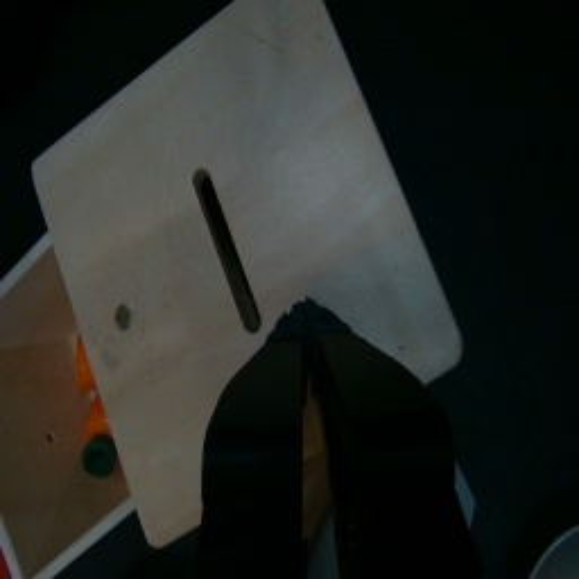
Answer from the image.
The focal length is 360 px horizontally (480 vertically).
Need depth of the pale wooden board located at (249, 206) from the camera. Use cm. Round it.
12 centimeters
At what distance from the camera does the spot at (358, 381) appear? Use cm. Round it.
9 centimeters
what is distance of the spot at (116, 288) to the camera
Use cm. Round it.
12 centimeters
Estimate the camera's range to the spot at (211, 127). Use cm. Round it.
12 centimeters
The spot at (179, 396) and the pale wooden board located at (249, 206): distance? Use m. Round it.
0.05 meters
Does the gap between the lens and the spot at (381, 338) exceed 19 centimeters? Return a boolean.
False
